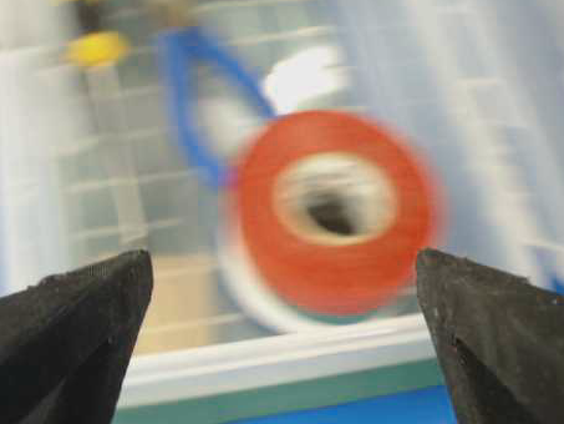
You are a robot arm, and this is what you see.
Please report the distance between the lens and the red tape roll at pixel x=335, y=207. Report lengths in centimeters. About 29.0 cm.
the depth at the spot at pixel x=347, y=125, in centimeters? About 30.1 cm.
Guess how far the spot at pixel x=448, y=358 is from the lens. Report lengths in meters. About 0.136 m.
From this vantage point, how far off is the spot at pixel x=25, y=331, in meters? About 0.103 m.
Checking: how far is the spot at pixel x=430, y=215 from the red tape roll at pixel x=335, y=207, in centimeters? About 3.4 cm.
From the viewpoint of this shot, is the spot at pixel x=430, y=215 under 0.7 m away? Yes.
